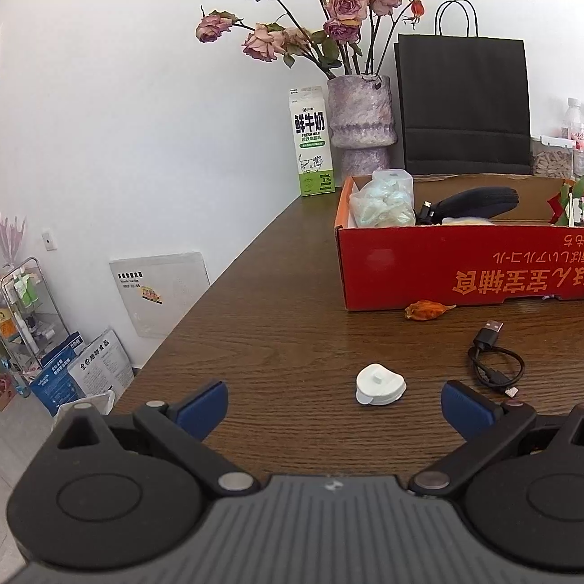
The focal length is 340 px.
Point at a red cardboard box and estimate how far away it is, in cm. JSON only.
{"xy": [521, 256], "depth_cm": 23.2}
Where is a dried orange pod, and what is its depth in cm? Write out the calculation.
Position in the image: (423, 309)
Edge pixels: (404, 310), (447, 310)
Size in pixels = 447 - 404 = 43 px
Real size: about 3.4 cm
Depth = focal length * real size / size in pixels = 340 * 3.4 / 43 = 26.9 cm
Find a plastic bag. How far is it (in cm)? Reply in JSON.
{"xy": [383, 203], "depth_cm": 28.8}
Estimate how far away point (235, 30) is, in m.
0.588
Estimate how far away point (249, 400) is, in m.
0.204
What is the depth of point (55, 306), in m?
1.190
